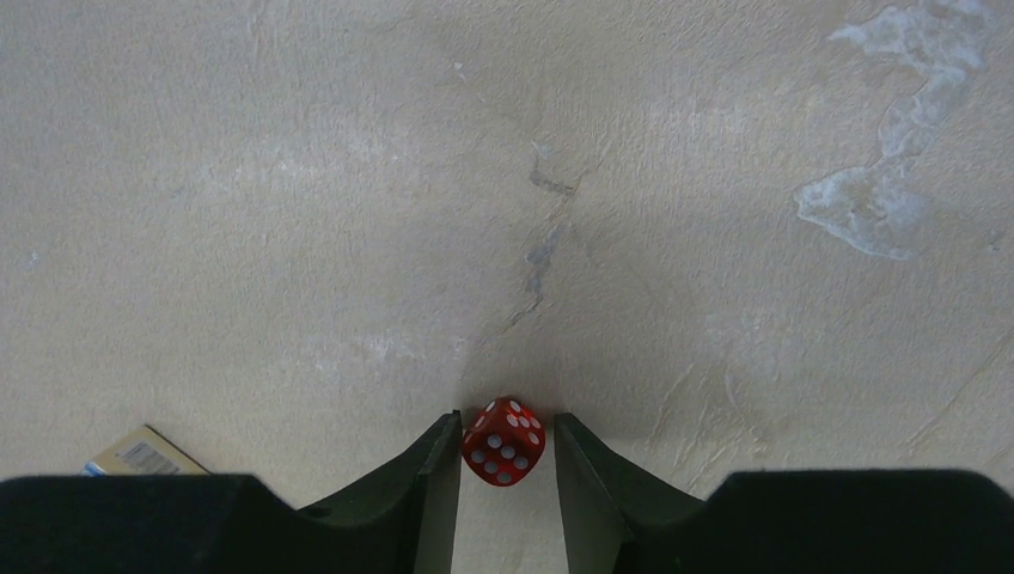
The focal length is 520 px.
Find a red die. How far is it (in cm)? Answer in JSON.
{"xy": [505, 435], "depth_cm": 14.3}
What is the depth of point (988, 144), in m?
0.119
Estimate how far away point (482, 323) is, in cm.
14.6
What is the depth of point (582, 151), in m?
0.129
